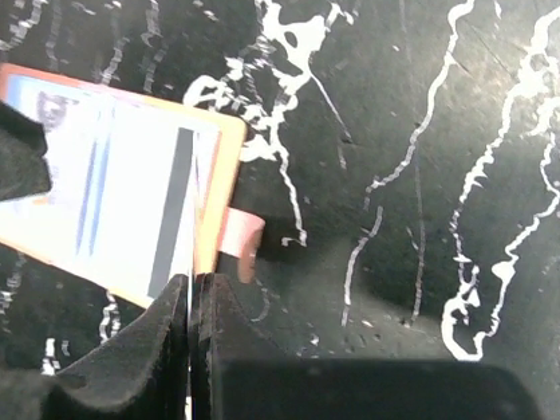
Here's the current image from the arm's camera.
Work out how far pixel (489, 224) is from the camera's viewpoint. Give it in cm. 20.7 cm
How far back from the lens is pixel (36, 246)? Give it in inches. 11.3 in
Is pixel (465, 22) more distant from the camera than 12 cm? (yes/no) yes
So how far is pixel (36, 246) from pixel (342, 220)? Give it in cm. 17.6 cm
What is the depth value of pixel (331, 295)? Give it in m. 0.233 m
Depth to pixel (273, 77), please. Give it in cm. 23.3 cm
